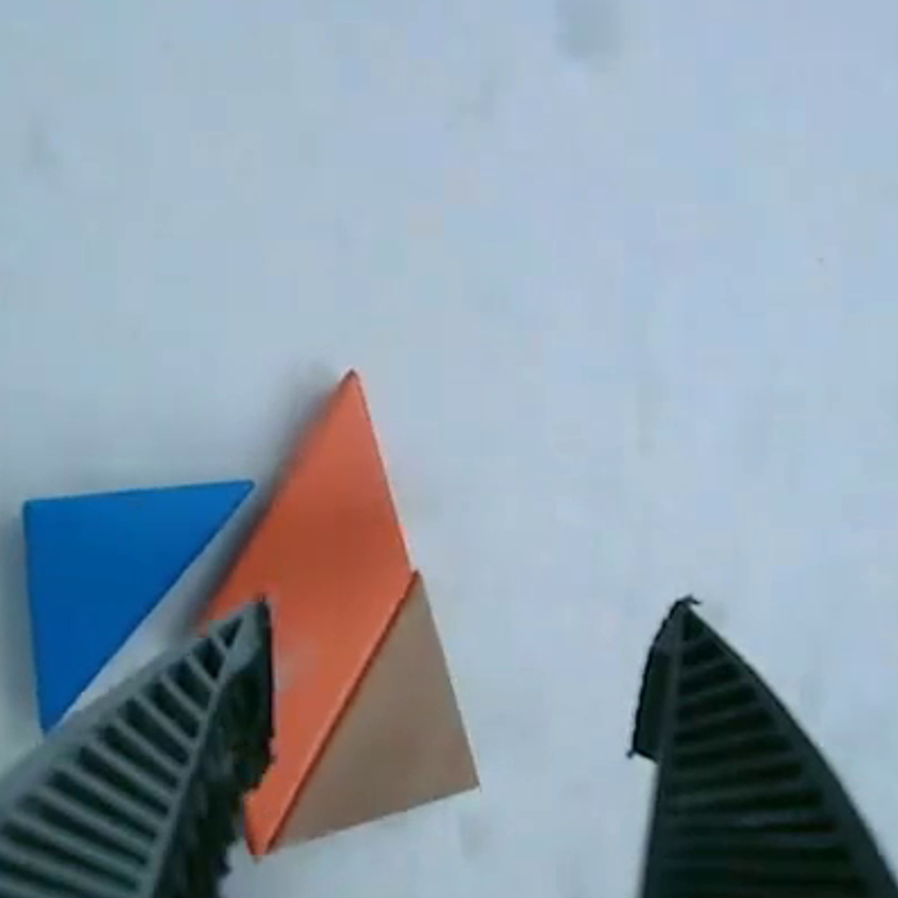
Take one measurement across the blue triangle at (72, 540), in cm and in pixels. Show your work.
Actual span ≈ 2.3 cm
Endpoints: (28, 503), (152, 608)
Apparent span = sqrt((152 - 28)^2 + (608 - 503)^2) = 162 px
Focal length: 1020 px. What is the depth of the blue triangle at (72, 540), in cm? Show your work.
Distance = focal length * actual span / apparent span = 1020 * 2.3 / 162 = 14.5 cm
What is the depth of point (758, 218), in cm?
17.9
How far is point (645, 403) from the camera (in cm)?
17.2
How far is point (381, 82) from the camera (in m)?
0.17
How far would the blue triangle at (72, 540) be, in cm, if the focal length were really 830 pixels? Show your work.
Distance = focal length * actual span / apparent span = 830 * 2.3 / 162 = 11.8 cm
